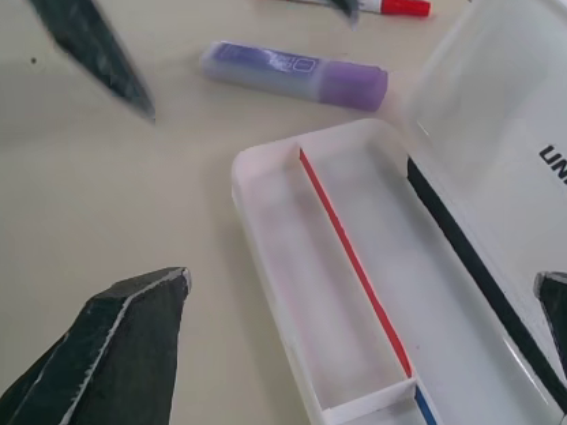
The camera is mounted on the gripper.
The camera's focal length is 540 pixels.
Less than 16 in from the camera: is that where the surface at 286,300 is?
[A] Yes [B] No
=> A
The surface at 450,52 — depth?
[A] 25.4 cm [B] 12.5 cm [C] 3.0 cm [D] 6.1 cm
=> A
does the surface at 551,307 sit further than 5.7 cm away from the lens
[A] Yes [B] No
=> A
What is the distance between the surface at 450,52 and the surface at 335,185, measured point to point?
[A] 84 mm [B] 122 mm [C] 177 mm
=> A
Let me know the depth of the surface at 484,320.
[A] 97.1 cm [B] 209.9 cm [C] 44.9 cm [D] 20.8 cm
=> D
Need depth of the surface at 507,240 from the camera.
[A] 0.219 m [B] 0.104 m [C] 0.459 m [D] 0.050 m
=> A
